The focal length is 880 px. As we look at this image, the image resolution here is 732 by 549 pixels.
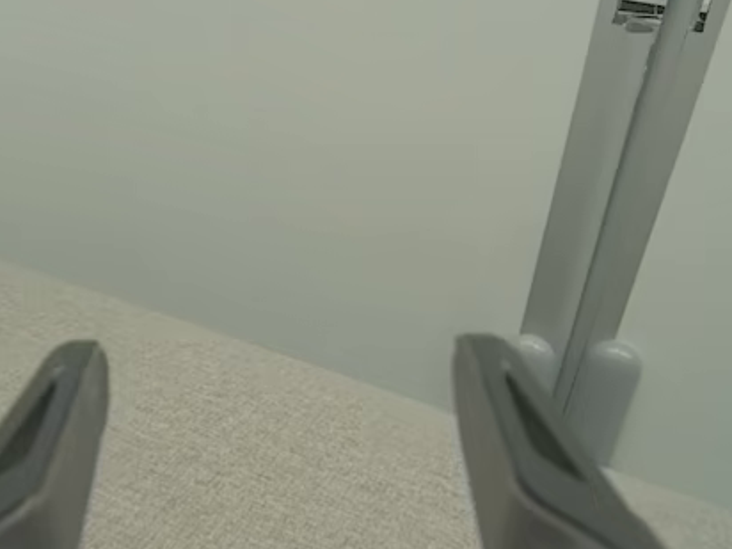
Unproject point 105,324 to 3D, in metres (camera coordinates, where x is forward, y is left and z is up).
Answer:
(0.389, 0.120, -0.023)

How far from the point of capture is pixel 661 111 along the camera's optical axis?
56.0 centimetres

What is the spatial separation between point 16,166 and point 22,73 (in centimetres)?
8.6

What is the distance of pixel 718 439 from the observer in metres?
0.647

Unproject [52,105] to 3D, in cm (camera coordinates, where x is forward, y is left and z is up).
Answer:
(69.4, 25.8, 13.9)

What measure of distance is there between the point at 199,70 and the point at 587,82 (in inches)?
10.57

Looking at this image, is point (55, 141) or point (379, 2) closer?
point (379, 2)

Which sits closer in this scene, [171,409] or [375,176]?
[171,409]

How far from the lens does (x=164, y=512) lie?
0.282 m

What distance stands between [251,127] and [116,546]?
0.425 meters

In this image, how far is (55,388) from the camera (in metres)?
0.091

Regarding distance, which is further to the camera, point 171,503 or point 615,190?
point 615,190

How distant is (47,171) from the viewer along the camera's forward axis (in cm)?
72.7

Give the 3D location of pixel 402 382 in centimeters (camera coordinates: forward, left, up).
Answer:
(69.7, -2.7, -8.7)

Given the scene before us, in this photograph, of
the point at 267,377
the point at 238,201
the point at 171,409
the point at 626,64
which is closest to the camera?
the point at 171,409

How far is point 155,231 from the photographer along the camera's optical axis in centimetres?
71.5

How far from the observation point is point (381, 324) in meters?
0.680

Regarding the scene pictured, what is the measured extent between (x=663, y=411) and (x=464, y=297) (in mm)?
161

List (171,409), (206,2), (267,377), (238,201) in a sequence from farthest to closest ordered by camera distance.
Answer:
(238,201), (206,2), (267,377), (171,409)

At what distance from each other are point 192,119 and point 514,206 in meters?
0.246

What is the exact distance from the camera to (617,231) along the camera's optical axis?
0.602 m

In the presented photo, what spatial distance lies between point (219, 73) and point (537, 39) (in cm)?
22.4

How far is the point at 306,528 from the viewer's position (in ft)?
0.943
